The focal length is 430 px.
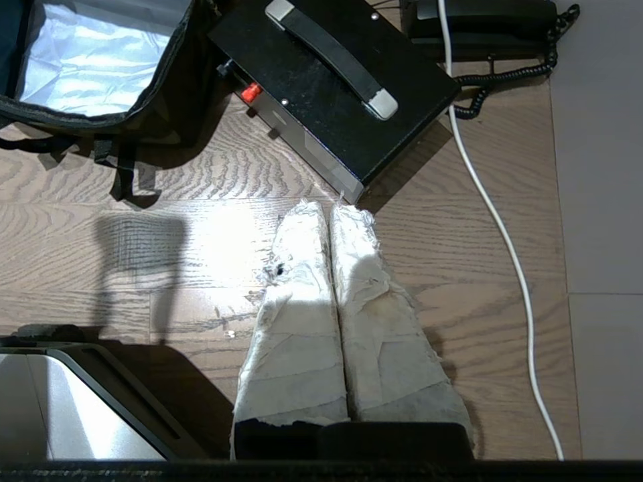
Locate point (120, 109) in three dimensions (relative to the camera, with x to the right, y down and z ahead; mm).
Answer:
(-309, -203, 639)

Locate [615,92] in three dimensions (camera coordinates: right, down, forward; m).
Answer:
(0.360, -0.182, 0.553)

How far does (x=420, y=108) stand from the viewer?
0.521 meters

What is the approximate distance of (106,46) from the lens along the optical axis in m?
0.656

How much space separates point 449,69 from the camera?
2.083 feet

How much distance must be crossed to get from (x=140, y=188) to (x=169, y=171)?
5.1 centimetres

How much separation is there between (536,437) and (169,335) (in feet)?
1.827

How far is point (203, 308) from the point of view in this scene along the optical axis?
63.4 cm

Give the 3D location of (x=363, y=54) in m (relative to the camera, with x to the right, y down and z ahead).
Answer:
(0.050, -0.226, 0.527)

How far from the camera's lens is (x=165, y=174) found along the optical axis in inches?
25.62

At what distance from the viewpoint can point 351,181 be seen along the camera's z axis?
0.537 m

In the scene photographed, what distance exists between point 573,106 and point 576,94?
0.016 metres

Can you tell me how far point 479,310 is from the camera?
65.3cm

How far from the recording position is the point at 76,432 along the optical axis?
0.355 metres

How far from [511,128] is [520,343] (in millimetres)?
323

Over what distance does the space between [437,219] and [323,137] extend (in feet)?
0.797

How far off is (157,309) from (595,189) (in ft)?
2.082

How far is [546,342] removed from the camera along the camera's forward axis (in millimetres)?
654
